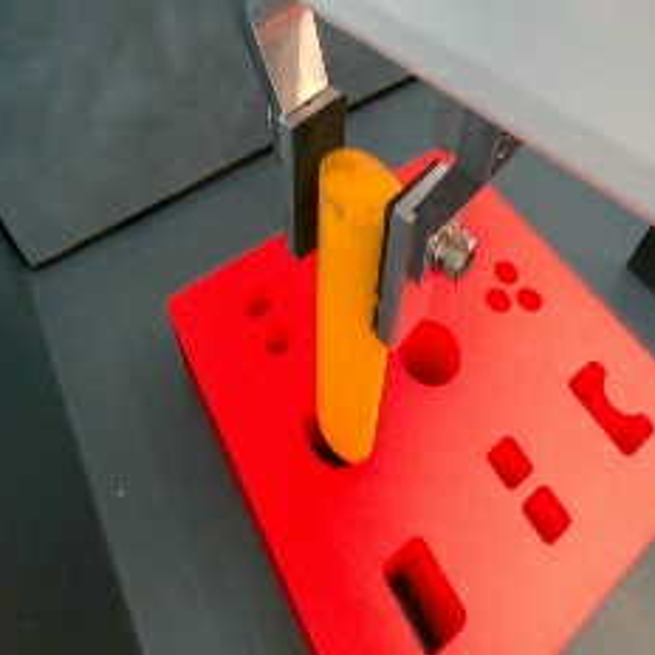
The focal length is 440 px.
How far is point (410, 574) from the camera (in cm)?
23.5
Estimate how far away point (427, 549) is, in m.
0.21
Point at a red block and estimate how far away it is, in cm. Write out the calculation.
Pixel: (529, 450)
Edge pixels: (261, 535), (653, 362)
Apparent size = √((653 − 261)² + (535 − 362)²) = 428 px
True size ≈ 23.4 cm
Depth = focal length × true size / apparent size = 440 × 23.4 / 428 = 24.1 cm
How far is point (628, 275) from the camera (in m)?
0.35
